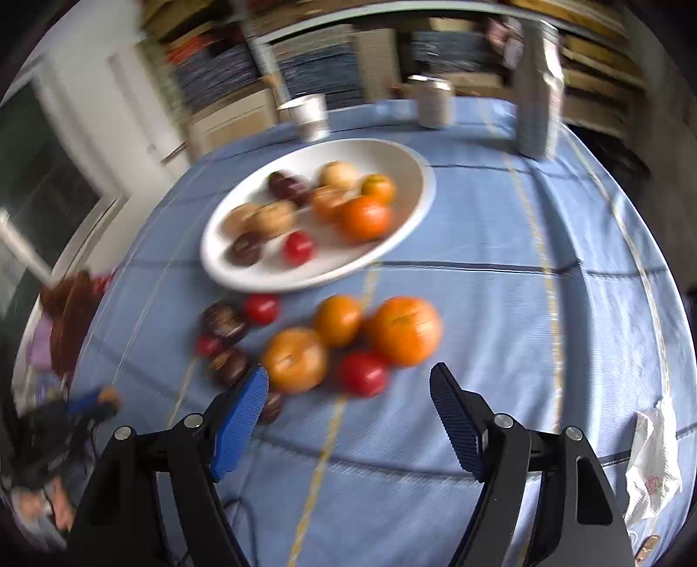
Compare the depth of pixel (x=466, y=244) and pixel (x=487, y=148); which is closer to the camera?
pixel (x=466, y=244)
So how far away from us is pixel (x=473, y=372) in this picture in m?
0.167
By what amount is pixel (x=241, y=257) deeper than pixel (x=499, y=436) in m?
0.192
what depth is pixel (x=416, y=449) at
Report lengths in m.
0.149
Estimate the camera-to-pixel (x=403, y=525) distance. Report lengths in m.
0.121
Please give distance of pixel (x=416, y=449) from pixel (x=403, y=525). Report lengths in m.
0.054
